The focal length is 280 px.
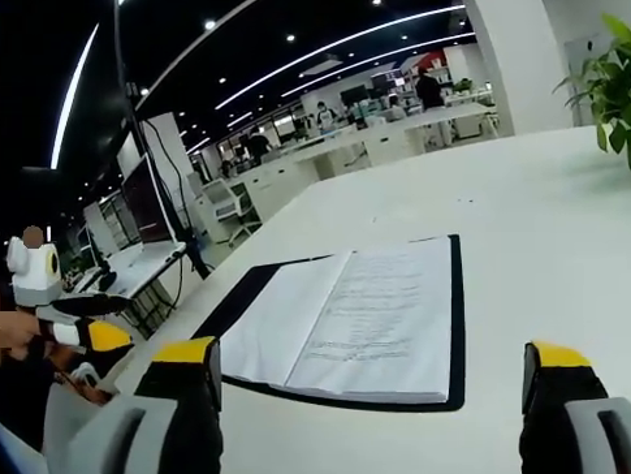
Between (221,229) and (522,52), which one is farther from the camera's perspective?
(221,229)

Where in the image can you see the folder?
[355, 313]

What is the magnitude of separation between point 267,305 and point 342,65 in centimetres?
643.1

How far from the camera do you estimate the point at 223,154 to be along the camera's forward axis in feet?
19.242

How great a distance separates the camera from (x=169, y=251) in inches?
24.37

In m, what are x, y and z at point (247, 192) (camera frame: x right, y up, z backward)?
(-0.803, 0.514, -3.134)

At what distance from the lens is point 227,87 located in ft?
15.927

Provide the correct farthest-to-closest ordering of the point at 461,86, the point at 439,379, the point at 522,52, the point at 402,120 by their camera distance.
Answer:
the point at 461,86 → the point at 402,120 → the point at 522,52 → the point at 439,379

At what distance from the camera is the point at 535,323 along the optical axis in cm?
21.2

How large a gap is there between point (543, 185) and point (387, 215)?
37.6 centimetres

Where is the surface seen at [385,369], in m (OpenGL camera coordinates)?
(0.067, -0.137, -0.254)

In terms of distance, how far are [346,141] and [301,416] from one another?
2.852m

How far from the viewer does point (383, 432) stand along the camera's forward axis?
0.200 m

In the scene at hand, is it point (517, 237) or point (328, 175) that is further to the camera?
point (328, 175)

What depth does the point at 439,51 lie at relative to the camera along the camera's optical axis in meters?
4.846

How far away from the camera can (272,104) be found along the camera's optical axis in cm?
562.7

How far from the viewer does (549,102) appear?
168.1 centimetres

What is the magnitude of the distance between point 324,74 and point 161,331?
6.360 m
